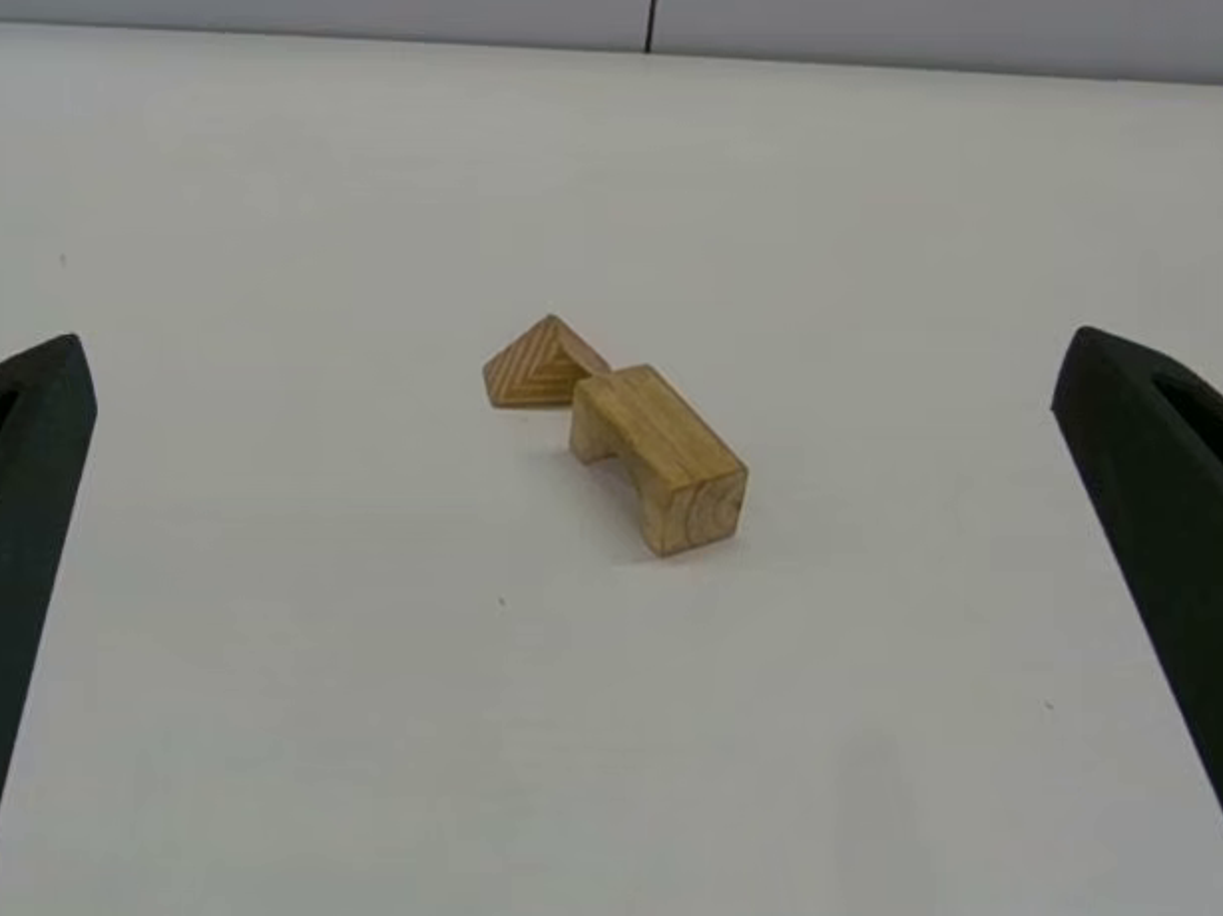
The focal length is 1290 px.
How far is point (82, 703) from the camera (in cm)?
35.4
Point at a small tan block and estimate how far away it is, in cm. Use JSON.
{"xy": [634, 423], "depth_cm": 41.2}
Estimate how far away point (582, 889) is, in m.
0.319
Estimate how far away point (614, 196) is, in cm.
59.2
